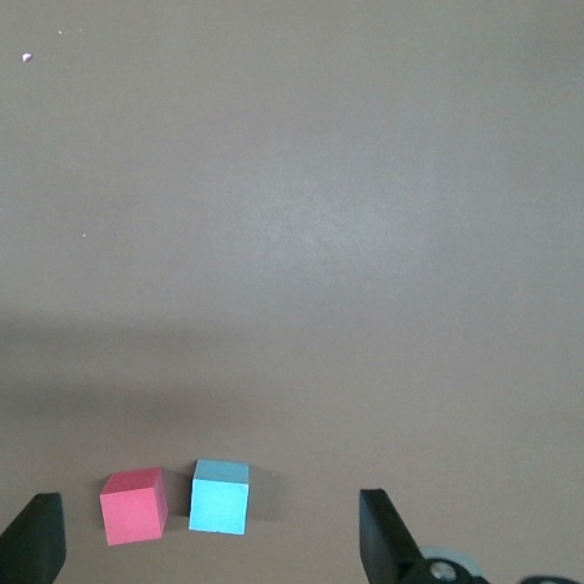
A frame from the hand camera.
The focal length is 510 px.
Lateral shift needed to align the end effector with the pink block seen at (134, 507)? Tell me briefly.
Close to 107 mm left.
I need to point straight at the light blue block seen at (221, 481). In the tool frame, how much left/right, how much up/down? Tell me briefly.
It's 12 mm left and 167 mm down.
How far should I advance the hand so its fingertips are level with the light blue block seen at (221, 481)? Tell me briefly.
It's 368 mm.
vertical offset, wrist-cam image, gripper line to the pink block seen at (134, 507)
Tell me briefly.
Target offset 194 mm down.
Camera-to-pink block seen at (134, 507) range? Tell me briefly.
Somewhere near 546 mm.
